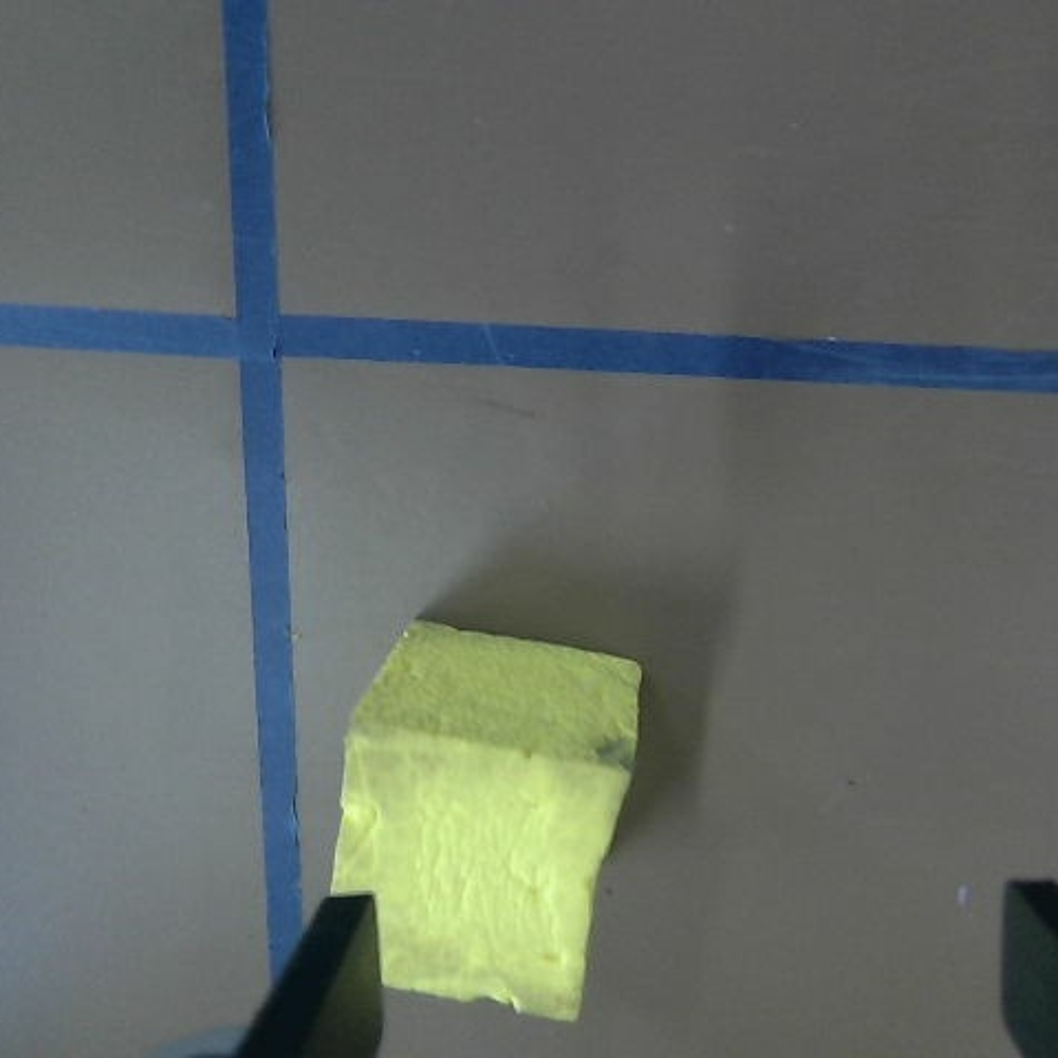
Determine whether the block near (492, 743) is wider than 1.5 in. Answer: Yes.
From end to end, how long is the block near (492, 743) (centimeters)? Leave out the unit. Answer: 8.0
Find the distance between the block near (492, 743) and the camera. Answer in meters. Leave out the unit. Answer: 0.203
